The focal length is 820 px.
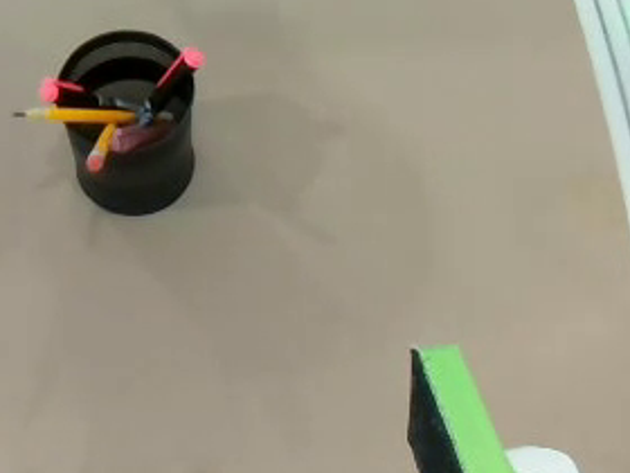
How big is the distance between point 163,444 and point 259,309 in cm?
10.7

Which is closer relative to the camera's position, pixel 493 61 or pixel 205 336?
pixel 205 336

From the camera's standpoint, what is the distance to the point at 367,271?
0.550 meters

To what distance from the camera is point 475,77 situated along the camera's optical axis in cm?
61.4

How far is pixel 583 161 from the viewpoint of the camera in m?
0.602

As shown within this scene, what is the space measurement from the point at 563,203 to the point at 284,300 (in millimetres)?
219

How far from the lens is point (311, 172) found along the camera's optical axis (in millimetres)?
570

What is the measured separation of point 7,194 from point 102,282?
0.305ft

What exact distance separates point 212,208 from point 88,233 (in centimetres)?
8.5

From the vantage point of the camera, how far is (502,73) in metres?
0.620

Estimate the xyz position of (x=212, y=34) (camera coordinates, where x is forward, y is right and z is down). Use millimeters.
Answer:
(599, -75, -151)

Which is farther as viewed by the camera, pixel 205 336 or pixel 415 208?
pixel 415 208

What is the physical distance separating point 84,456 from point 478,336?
0.875 feet

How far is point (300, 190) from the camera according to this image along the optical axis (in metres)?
0.564

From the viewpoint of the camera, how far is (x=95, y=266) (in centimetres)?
52.6

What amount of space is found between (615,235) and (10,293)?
0.431 m

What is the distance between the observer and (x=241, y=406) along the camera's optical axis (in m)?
0.508

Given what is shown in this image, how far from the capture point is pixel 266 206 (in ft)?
1.825

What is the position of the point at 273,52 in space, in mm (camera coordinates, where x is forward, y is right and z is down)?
(600, -29, -136)

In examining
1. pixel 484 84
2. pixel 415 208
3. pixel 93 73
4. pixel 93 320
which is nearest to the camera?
pixel 93 73

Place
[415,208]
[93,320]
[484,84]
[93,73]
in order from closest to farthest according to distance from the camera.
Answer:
[93,73] < [93,320] < [415,208] < [484,84]

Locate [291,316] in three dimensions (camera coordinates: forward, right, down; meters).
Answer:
(0.533, -0.015, 0.052)

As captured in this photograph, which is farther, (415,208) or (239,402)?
(415,208)
